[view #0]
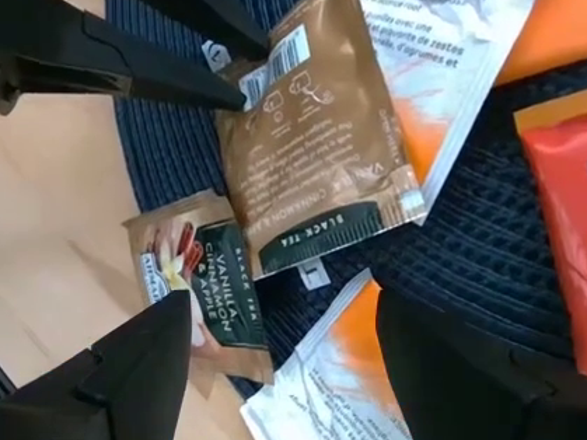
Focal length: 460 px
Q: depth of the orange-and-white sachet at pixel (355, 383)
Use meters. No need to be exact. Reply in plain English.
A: The scene depth at the orange-and-white sachet at pixel (355, 383) is 0.14 metres.
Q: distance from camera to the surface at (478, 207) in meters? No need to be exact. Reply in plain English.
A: The distance from the camera to the surface at (478, 207) is 0.12 metres.
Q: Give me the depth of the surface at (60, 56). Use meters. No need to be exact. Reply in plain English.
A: The surface at (60, 56) appears at a camera distance of 0.12 metres.
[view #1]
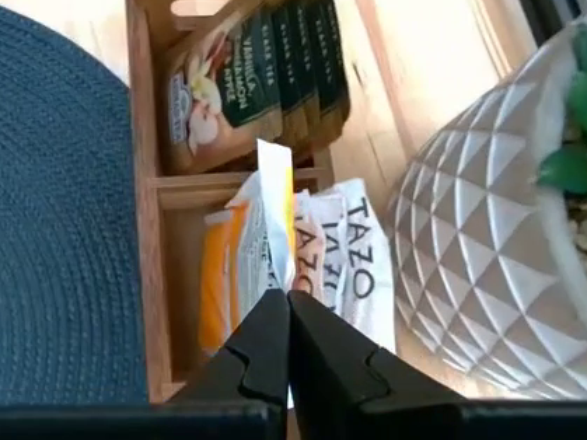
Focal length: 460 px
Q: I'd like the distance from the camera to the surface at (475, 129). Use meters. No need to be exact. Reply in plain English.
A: The distance from the camera to the surface at (475, 129) is 0.15 metres.
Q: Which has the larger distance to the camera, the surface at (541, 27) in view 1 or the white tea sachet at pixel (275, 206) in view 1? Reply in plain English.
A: Of the surface at (541, 27) in view 1 and the white tea sachet at pixel (275, 206) in view 1, the one sitting further away is the surface at (541, 27) in view 1.
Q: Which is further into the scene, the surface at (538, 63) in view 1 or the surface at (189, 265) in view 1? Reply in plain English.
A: Of the surface at (538, 63) in view 1 and the surface at (189, 265) in view 1, the more distant from the viewpoint is the surface at (189, 265) in view 1.
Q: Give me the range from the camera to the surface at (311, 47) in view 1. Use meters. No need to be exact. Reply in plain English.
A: Relative to the camera, the surface at (311, 47) in view 1 sits at a depth of 0.16 metres.
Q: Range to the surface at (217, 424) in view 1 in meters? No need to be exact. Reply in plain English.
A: The range from the camera to the surface at (217, 424) in view 1 is 0.03 metres.
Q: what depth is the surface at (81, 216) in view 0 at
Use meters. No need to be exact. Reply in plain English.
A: Looking through the camera, the surface at (81, 216) in view 0 is about 0.22 metres away.
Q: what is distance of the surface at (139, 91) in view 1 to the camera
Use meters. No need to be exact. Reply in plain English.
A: From the lens, the surface at (139, 91) in view 1 is about 0.18 metres away.
